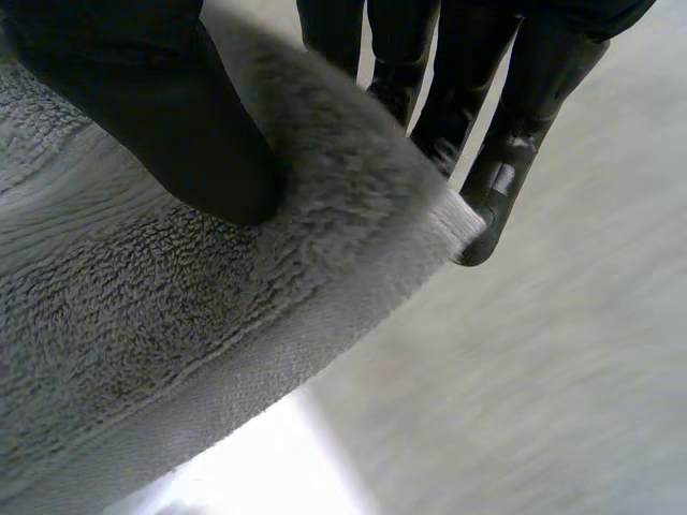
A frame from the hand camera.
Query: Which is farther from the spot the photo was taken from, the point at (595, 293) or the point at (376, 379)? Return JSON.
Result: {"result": "point at (376, 379)"}
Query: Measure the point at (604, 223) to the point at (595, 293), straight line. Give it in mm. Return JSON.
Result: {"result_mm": 82}
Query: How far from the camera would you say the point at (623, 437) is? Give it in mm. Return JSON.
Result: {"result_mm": 493}
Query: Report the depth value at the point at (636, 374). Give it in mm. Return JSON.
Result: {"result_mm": 483}
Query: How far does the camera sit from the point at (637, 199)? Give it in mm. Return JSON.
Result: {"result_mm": 469}
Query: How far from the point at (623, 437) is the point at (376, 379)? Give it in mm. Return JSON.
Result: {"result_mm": 301}
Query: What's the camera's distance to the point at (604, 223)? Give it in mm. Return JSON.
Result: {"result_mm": 482}
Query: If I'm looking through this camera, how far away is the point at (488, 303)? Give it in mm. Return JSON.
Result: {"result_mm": 530}
